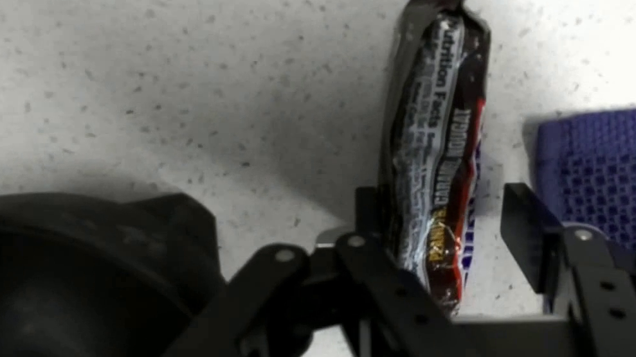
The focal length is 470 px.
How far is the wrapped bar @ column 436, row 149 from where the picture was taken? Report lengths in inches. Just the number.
5.5

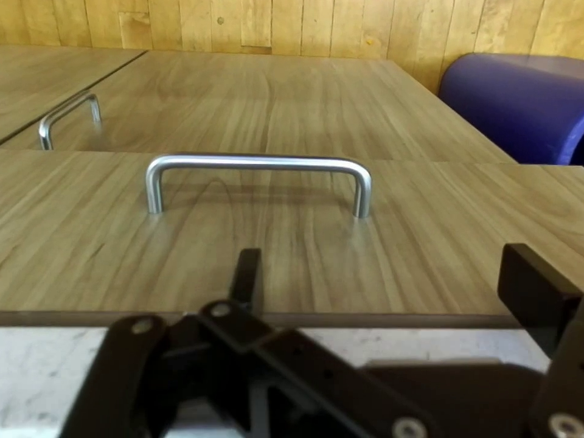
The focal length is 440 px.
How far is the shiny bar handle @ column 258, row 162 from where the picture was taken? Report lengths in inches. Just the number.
8.2

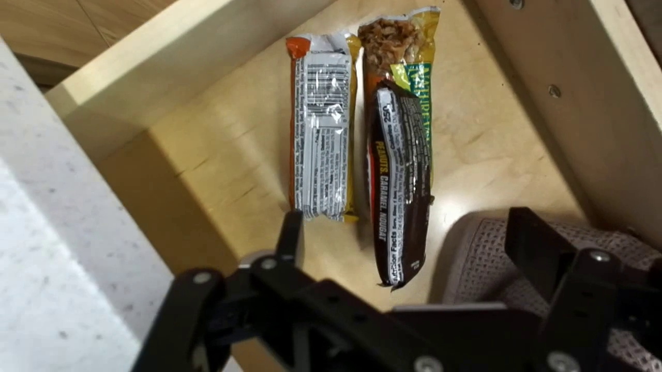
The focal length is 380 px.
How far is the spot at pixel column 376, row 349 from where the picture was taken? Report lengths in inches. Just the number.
2.9

